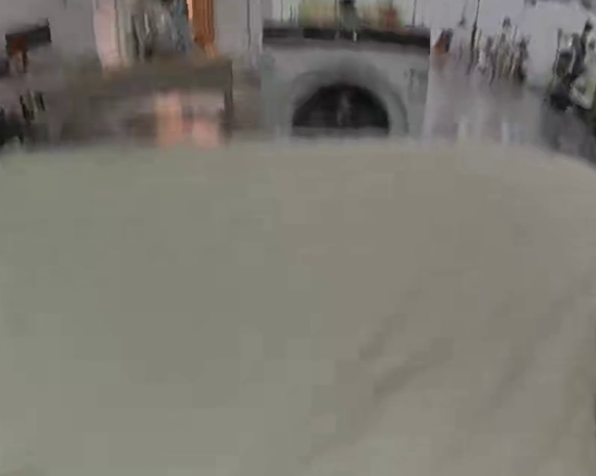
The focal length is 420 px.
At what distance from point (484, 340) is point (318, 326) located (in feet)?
0.531

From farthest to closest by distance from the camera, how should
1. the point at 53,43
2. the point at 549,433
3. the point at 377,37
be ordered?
the point at 53,43 → the point at 377,37 → the point at 549,433

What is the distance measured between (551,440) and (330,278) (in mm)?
283

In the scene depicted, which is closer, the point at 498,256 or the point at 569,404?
the point at 569,404

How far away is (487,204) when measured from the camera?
641 millimetres

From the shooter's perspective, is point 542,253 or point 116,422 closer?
point 116,422

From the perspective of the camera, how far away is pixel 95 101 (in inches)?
54.70

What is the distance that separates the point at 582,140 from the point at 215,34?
16.980 ft

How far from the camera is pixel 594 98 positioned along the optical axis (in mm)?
5211

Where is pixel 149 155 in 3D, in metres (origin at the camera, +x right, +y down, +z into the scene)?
(-0.340, -0.196, 0.938)

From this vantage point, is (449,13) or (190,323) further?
(449,13)

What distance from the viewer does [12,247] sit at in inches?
22.72

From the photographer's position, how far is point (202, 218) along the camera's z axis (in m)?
0.614

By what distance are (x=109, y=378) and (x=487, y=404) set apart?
0.332 metres

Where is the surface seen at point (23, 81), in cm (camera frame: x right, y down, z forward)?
(-350.3, -210.4, 454.3)

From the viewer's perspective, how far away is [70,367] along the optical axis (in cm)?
36.3

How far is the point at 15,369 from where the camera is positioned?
0.361 meters

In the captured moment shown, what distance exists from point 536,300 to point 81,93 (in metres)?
1.516

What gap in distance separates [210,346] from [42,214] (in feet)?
1.638

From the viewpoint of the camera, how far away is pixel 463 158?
0.859 metres

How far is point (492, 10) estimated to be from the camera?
19.953 feet

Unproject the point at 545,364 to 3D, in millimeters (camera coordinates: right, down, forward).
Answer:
(227, 111, 330)

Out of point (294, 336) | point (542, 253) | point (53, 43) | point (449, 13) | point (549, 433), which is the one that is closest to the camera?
point (549, 433)
